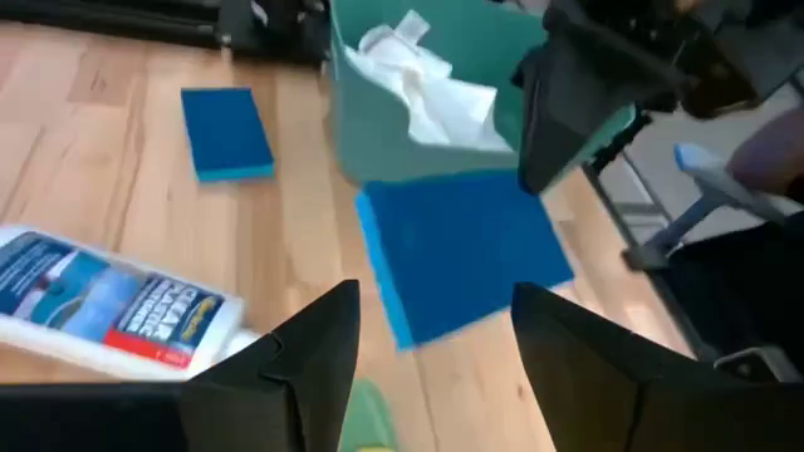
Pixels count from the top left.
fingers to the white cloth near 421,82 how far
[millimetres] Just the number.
310
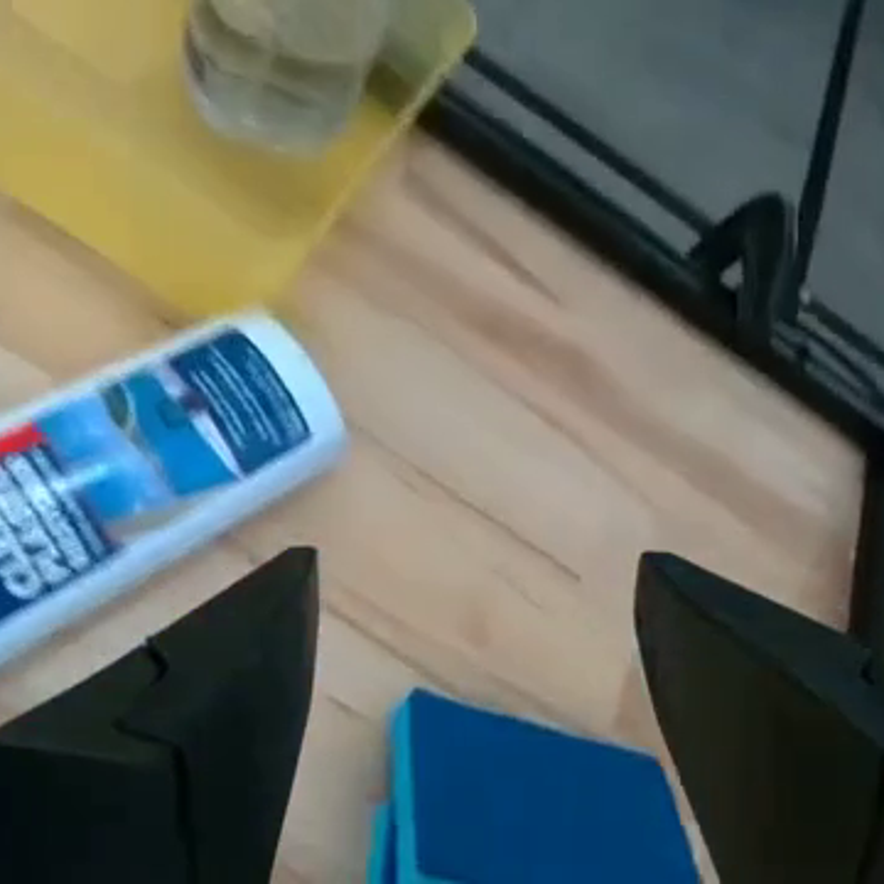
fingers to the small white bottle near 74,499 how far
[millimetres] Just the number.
165
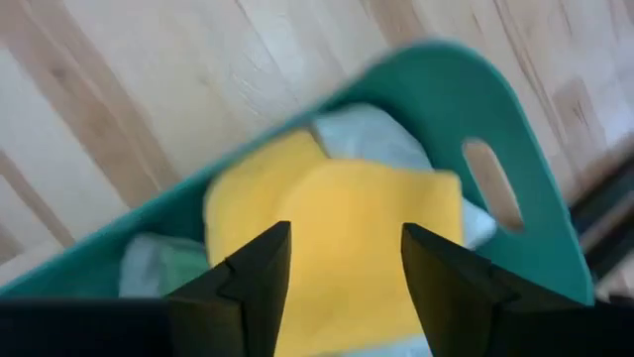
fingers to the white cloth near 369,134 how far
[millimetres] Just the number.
83
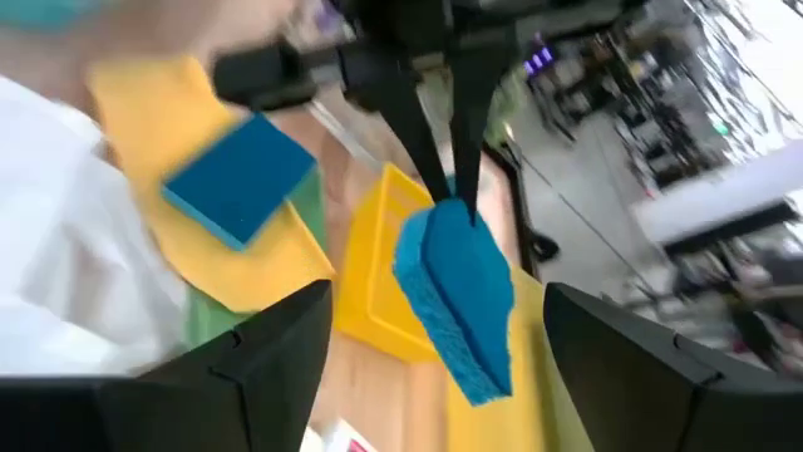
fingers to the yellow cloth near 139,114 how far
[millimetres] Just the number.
258
